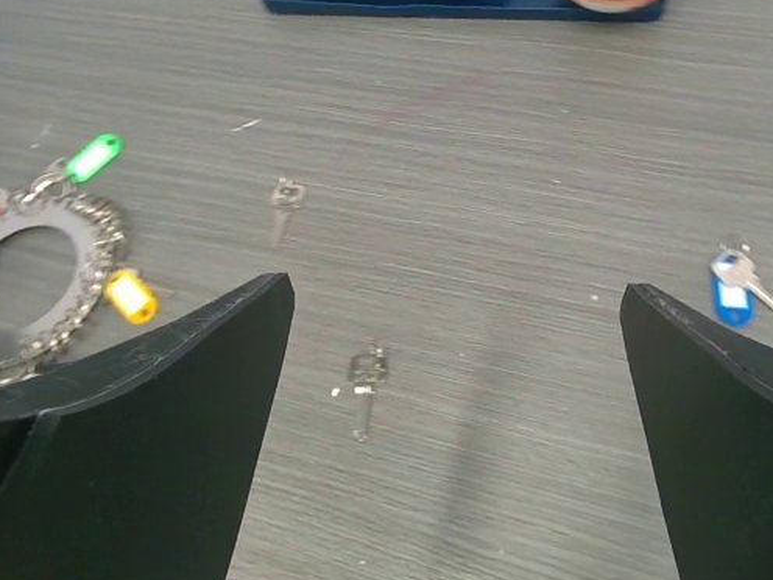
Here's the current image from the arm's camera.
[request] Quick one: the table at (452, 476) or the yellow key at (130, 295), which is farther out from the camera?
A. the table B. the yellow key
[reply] B. the yellow key
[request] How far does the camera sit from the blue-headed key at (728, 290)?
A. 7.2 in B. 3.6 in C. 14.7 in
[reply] C. 14.7 in
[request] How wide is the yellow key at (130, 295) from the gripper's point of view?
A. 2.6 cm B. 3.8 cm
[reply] A. 2.6 cm
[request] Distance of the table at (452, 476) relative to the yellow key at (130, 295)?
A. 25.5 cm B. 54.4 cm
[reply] A. 25.5 cm
